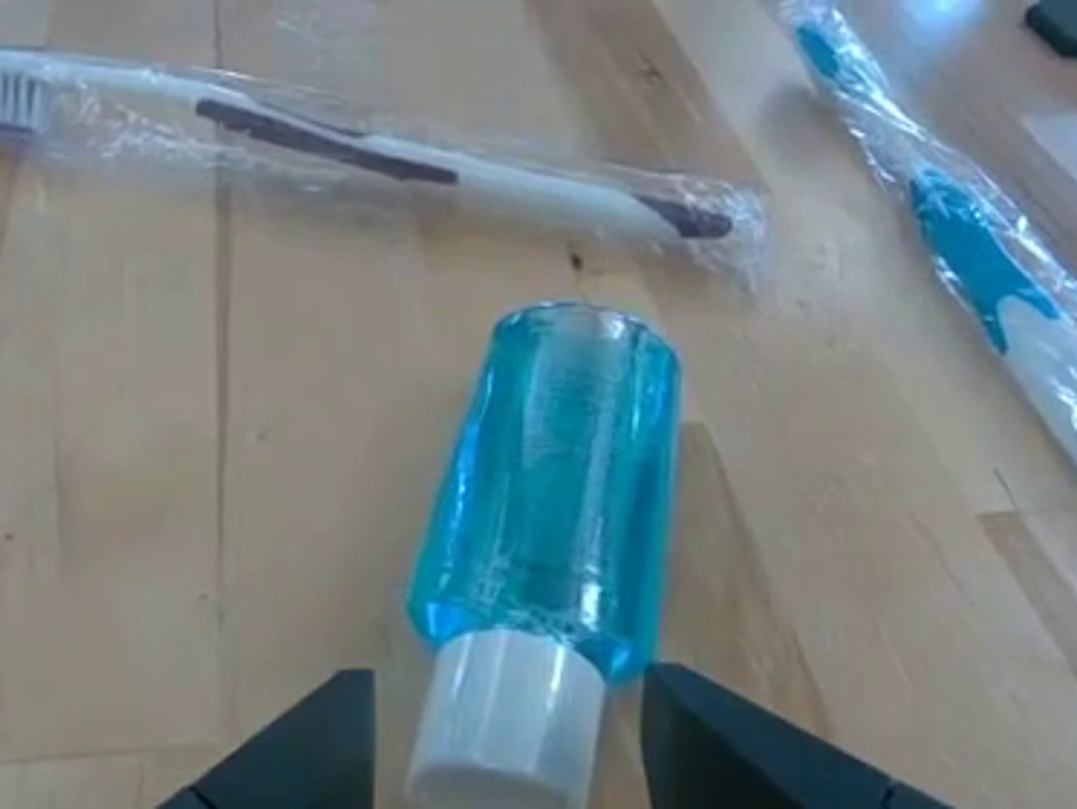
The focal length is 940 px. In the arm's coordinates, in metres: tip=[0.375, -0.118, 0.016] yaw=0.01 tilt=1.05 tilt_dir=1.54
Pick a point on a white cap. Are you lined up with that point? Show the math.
White cap: pixel (500, 775)
Spot straight below the gripper: (514, 709)
Offset right in the picture ≈ -0.002 m
Offset up in the picture ≈ -0.008 m
Picture right, in the arm's axes = (cos(yaw), sin(yaw)) = (cos(0.01), sin(0.01)) = (1.000, 0.010)
Picture up, in the arm's axes = (-sin(yaw), cos(yaw)) = (-0.010, 1.000)
Move = offset right × picture right + offset up × picture up = -0.002 × (1.000, 0.010) + (-0.008) × (-0.010, 1.000) = (-0.002, -0.008) m
Goal = tip + move = (0.375, -0.118) + (-0.002, -0.008) = (0.373, -0.126) m
Length of the move = √((-0.002)² + (-0.008)²) = 0.008 m
Lined up (within 0.02 m)? 0.008 < 0.02, so yes
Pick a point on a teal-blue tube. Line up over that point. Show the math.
Teal-blue tube: pixel (547, 538)
Spot straight below the gripper: (514, 709)
Offset right in the picture ≈ 0.006 m
Offset up in the picture ≈ 0.026 m
Picture right, in the arm's axes = (cos(yaw), sin(yaw)) = (cos(0.01), sin(0.01)) = (1.000, 0.010)
Picture up, in the arm's axes = (-sin(yaw), cos(yaw)) = (-0.010, 1.000)
Move = offset right × picture right + offset up × picture up = 0.006 × (1.000, 0.010) + 0.026 × (-0.010, 1.000) = (0.006, 0.026) m
Goal = tip + move = (0.375, -0.118) + (0.006, 0.026) = (0.381, -0.092) m
Length of the move = √(0.006² + 0.026²) = 0.027 m
Lined up already (within 0.02 m)? 0.027 ≥ 0.02, so no
